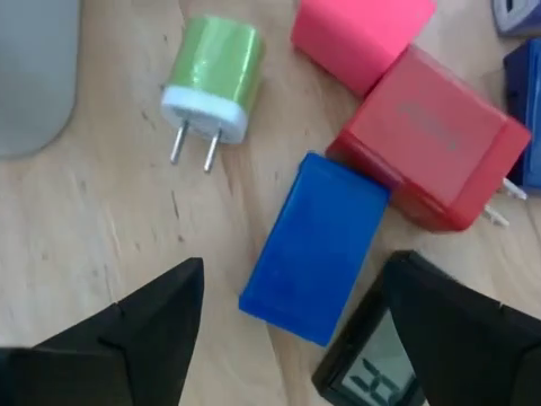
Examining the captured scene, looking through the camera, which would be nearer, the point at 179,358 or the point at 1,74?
the point at 179,358

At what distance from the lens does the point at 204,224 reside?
0.146m

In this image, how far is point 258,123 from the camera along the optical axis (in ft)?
0.501

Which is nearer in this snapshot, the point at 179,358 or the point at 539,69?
the point at 179,358

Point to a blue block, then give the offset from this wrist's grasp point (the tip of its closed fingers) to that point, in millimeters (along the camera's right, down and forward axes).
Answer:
(312, 248), offset (8, -4, 22)

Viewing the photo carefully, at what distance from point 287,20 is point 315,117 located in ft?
0.148

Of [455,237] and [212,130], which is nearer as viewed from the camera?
[212,130]

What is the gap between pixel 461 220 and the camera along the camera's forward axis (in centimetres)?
12.7

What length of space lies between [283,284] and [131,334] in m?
0.073

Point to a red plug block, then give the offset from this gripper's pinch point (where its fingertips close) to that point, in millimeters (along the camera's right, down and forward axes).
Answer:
(432,134), offset (49, -44, 18)

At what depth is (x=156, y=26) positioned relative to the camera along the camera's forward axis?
154 mm

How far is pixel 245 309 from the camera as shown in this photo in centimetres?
12.6

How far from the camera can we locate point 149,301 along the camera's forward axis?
2.93 inches

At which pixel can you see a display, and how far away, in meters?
(370, 378), 0.129 meters

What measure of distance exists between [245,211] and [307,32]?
73 mm

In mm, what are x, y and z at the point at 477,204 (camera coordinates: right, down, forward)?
(71, 1, 127)

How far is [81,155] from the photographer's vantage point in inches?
5.69

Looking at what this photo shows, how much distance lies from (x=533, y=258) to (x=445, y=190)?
6.7 cm

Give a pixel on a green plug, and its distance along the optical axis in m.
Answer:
[215,77], 0.121 m

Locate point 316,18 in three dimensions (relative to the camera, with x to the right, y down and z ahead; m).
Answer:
(0.016, -0.066, 0.131)

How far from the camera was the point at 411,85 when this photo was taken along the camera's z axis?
12.9cm
